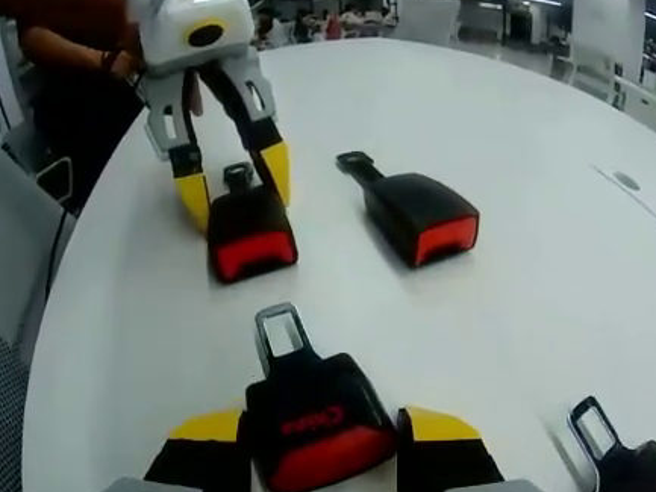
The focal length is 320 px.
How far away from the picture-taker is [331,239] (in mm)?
209

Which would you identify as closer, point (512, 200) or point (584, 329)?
point (584, 329)

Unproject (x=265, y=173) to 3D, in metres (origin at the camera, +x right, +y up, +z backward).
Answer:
(-0.046, 0.056, -0.237)

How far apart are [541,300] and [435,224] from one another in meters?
0.08

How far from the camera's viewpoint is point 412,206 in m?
0.18

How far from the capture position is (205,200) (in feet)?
0.70

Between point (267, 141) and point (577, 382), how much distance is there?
0.25 m

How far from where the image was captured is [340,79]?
2.012 ft

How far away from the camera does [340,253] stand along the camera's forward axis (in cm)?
19.8

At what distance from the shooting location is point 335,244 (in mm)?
205

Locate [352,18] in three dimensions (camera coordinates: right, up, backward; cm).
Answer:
(42.4, 364.7, -419.1)

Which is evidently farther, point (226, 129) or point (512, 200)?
point (226, 129)

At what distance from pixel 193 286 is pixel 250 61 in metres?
0.17

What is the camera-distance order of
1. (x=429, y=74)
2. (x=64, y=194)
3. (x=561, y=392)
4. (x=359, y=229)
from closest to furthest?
(x=561, y=392) → (x=359, y=229) → (x=429, y=74) → (x=64, y=194)

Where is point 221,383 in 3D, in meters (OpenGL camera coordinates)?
(-0.049, -0.063, -0.133)

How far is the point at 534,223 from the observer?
0.21 meters

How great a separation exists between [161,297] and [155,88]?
5.86 inches

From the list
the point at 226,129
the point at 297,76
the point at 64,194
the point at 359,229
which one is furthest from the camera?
the point at 64,194

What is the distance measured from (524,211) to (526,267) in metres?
0.07

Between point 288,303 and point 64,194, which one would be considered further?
point 64,194

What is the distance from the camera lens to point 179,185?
20.8cm

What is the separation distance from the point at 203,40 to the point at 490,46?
6021 mm

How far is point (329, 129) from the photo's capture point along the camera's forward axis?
37.4 centimetres
